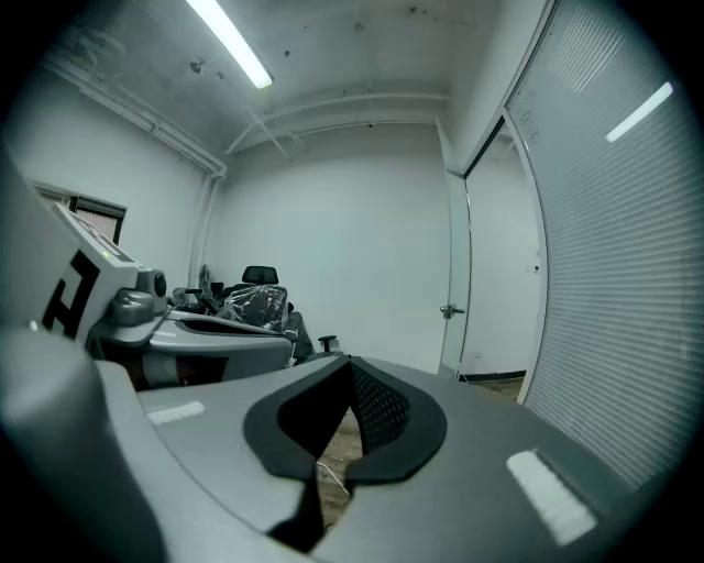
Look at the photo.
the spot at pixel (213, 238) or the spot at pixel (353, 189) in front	the spot at pixel (353, 189)
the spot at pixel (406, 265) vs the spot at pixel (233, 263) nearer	the spot at pixel (406, 265)
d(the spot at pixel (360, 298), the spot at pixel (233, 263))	1.89 m
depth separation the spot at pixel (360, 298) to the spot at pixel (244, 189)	0.36 m
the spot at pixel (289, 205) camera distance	2.01 m
